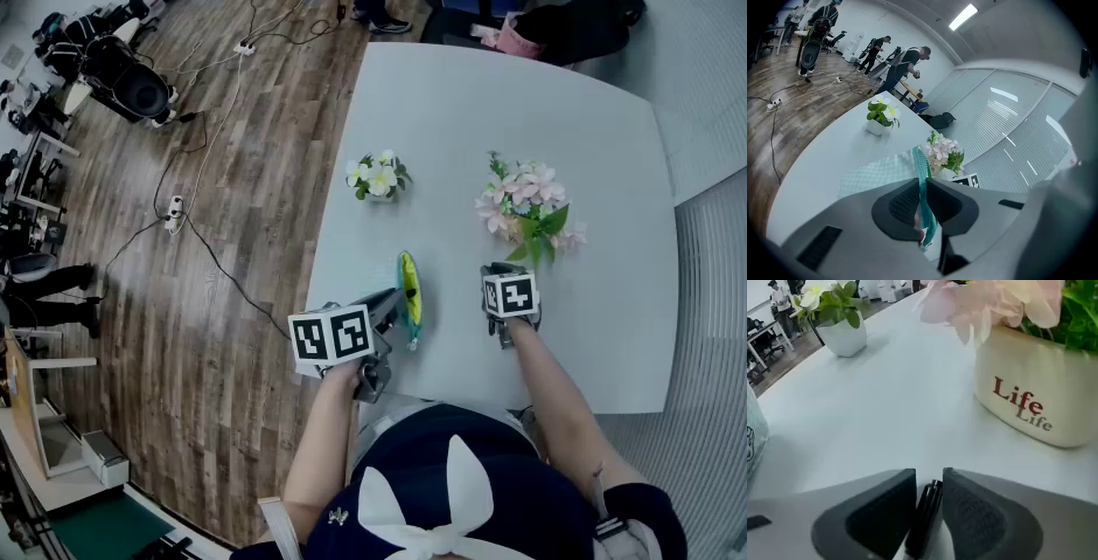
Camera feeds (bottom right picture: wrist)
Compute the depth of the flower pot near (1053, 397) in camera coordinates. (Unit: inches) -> About 3.4 in.
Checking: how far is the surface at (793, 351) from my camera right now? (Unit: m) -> Roughly 2.919 m from the viewpoint.
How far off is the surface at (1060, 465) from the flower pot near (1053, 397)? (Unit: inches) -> It's about 2.2 in.
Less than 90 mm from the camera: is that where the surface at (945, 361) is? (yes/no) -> no
